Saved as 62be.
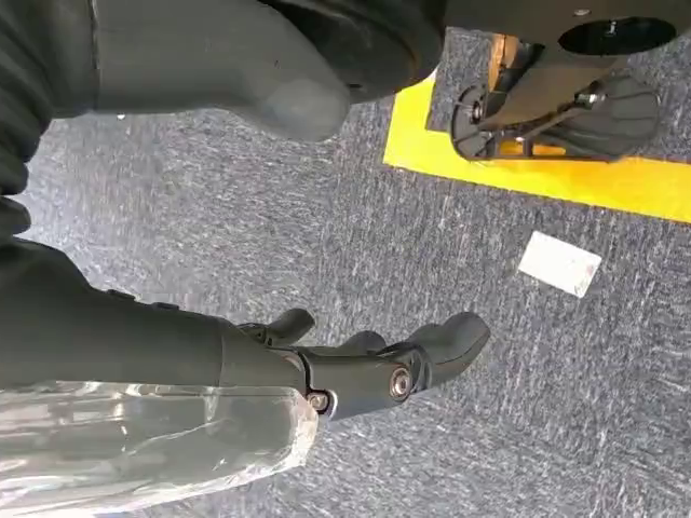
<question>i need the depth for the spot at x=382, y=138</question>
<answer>About 69 cm.</answer>
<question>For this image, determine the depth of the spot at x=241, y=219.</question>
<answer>About 89 cm.</answer>
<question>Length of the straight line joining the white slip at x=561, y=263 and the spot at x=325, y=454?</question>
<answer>About 51 cm.</answer>
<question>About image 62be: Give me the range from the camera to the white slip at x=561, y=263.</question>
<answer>About 56 cm.</answer>
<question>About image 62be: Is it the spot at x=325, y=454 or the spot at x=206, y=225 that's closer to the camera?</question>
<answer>The spot at x=325, y=454.</answer>
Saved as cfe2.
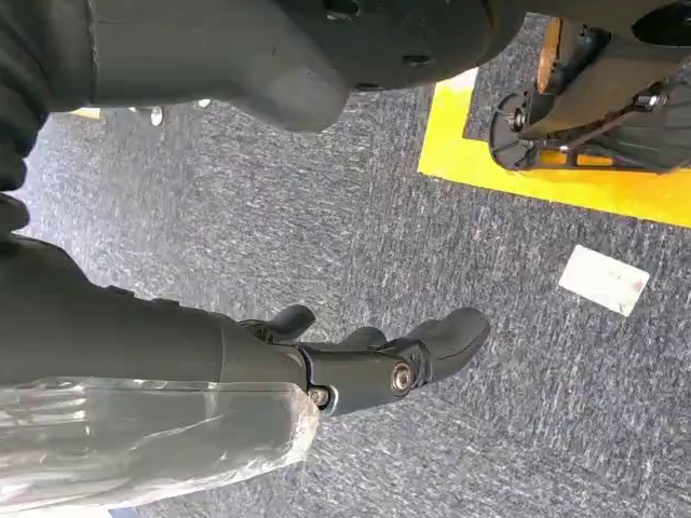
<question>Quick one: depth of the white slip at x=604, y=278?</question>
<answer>About 52 cm.</answer>
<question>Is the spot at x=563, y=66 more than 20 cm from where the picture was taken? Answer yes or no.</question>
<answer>Yes.</answer>
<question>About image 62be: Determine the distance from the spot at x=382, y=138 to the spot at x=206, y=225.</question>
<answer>About 44 cm.</answer>
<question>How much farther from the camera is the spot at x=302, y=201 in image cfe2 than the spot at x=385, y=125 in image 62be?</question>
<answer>14 cm.</answer>
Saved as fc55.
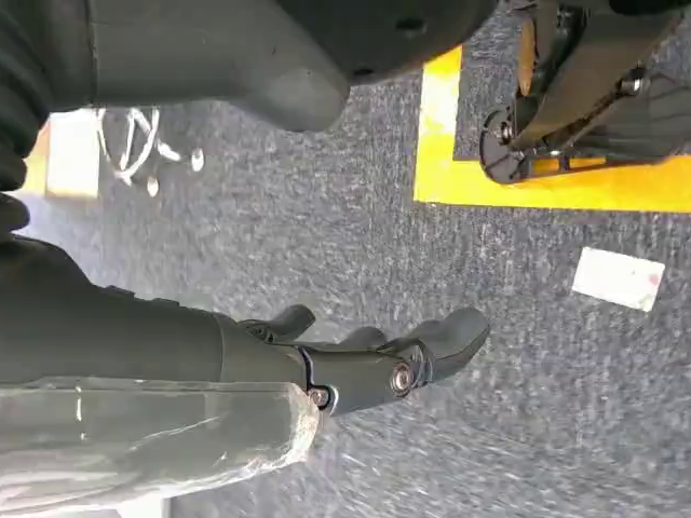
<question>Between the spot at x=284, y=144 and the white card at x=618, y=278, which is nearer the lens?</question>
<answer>The white card at x=618, y=278.</answer>
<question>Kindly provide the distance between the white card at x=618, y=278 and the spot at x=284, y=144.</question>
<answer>About 59 cm.</answer>
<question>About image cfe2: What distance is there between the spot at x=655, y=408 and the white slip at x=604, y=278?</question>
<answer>About 15 cm.</answer>
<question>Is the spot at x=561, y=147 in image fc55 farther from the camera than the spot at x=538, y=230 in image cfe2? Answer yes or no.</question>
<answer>No.</answer>
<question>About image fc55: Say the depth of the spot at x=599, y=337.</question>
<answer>About 53 cm.</answer>
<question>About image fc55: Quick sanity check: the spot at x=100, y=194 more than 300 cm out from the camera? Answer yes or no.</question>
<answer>No.</answer>
